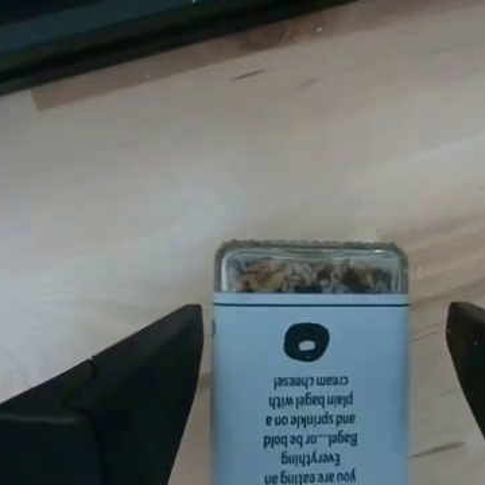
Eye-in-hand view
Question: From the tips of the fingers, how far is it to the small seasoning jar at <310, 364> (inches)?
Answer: My estimate: 1.2 in.

